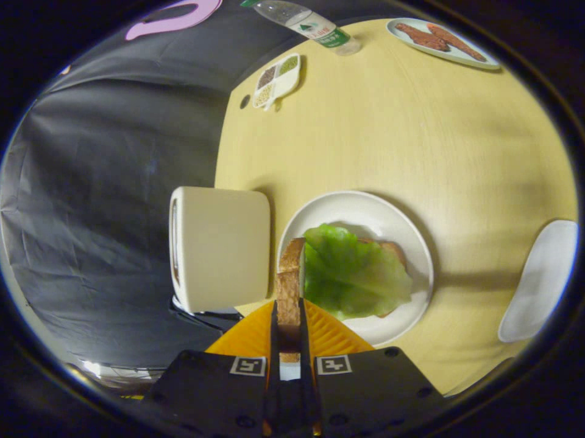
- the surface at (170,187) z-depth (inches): 26.5
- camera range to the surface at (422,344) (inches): 6.0
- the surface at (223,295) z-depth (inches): 11.3
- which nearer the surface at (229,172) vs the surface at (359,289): surface at (359,289)
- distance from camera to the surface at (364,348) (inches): 2.9
